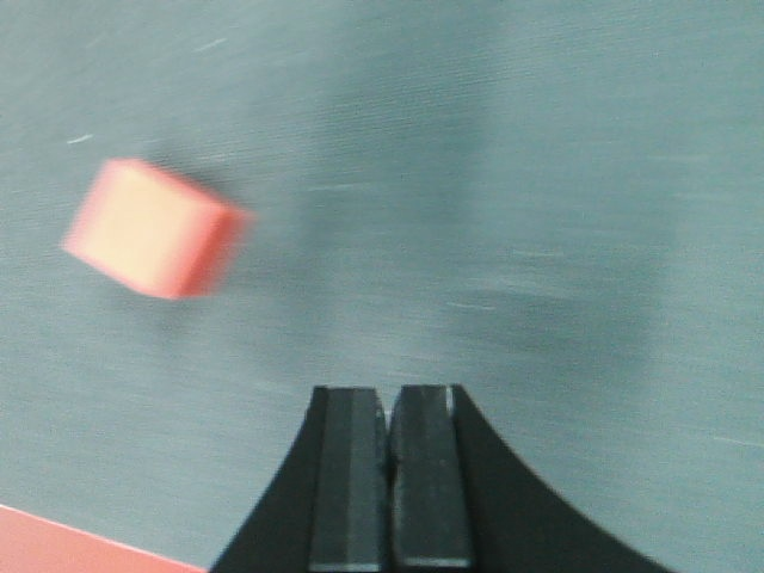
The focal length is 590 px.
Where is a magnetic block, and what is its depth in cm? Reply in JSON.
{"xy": [156, 230], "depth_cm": 19.1}
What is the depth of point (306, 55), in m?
0.223
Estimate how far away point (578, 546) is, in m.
0.072
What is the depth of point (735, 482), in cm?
19.4
